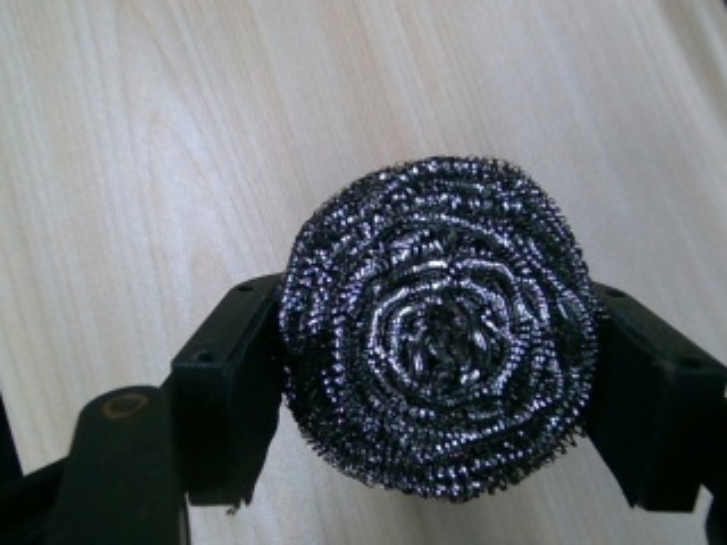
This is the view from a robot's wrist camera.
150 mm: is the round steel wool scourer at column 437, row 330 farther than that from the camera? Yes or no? No.
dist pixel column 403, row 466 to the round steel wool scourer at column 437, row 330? Roughly 21 mm.
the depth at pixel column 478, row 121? Roughly 140 mm.
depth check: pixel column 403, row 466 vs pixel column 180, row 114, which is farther The more distant is pixel column 180, row 114.
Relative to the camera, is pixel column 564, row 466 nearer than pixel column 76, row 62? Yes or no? Yes.
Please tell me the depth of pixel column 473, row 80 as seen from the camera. It's roughly 141 mm from the lens.
